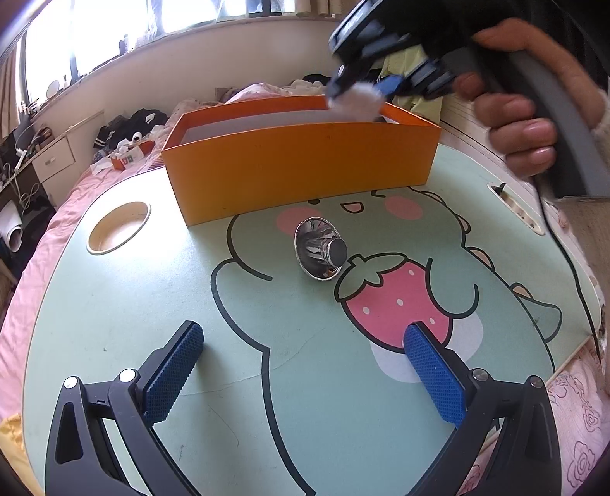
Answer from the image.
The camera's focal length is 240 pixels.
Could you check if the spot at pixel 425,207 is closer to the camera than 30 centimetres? yes
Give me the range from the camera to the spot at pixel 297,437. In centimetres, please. The spot at pixel 297,437 sits about 7.8 centimetres away.
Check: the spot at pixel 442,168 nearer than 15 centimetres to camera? no
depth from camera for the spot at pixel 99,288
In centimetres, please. That's 13.1 centimetres.
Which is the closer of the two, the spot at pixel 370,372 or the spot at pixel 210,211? That's the spot at pixel 370,372.
